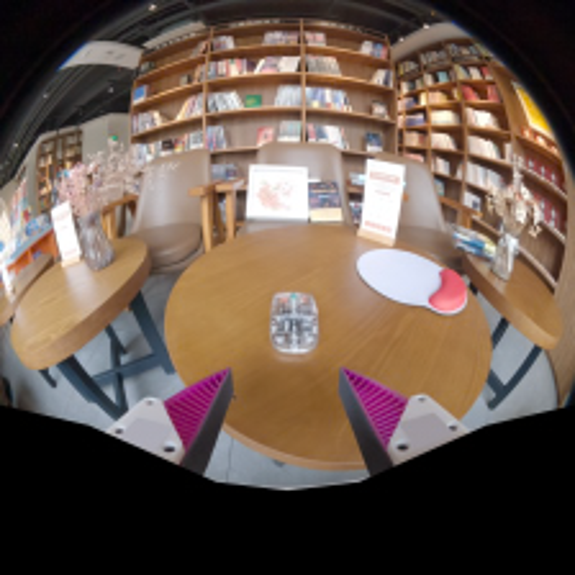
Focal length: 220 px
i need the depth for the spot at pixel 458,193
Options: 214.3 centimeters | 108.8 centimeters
214.3 centimeters
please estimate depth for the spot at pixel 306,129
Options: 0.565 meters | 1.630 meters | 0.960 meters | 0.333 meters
1.630 meters
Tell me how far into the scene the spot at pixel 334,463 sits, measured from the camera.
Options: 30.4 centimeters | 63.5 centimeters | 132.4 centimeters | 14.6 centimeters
14.6 centimeters
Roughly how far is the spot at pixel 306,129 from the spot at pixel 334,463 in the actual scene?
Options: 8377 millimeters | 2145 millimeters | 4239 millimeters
2145 millimeters
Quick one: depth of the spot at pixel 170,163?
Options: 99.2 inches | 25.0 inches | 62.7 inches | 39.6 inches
39.6 inches
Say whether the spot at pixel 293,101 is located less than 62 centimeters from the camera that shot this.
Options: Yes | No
No
